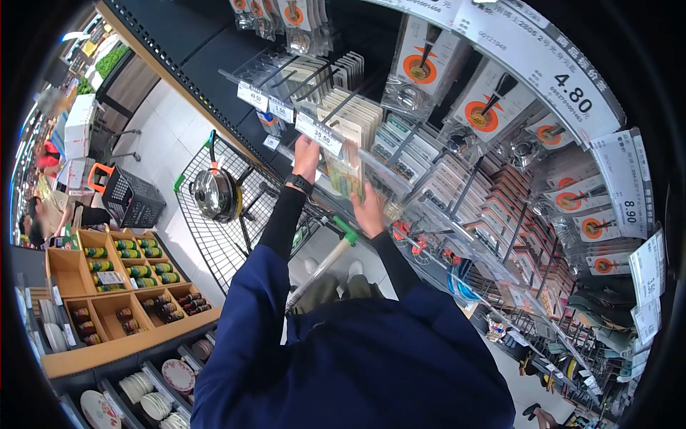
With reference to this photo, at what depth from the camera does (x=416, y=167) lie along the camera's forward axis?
1.262ft

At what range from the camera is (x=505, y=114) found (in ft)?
0.565

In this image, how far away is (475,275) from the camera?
89.0 cm

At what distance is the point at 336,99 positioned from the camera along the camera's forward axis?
38.7 centimetres

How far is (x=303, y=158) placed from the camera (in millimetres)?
428

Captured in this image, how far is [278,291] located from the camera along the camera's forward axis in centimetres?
39.1

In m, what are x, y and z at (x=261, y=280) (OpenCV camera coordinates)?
(-0.157, 0.105, 0.369)

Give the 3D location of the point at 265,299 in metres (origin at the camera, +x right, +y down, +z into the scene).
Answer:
(-0.148, 0.136, 0.357)

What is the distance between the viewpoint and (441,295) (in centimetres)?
41.1

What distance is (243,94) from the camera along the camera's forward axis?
0.369 meters

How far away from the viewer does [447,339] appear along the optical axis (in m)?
0.312
